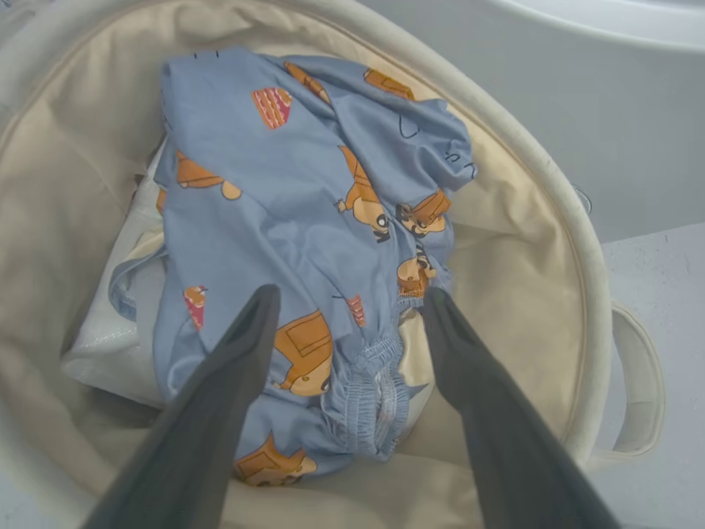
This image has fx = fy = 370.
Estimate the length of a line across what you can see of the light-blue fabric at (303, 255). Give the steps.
Physical span ≈ 20.4 cm
Edges: (282, 453), (325, 58)
Apparent span = √((325 - 282)² + (453 - 58)²) = 397 px
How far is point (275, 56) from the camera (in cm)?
19.3
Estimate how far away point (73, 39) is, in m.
0.143
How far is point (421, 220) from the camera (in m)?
0.223
